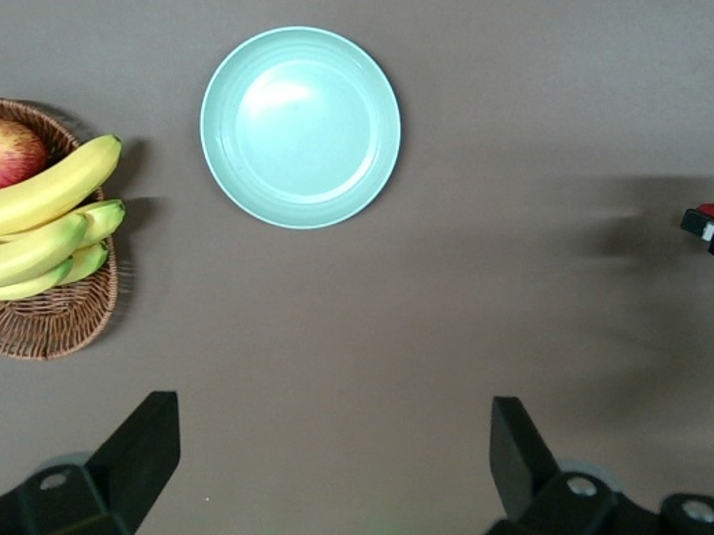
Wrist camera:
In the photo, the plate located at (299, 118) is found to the left of the gripper.
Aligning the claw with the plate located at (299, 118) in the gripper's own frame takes 0.061 m left and 0.136 m up.
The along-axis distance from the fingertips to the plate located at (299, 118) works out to 0.392 m.
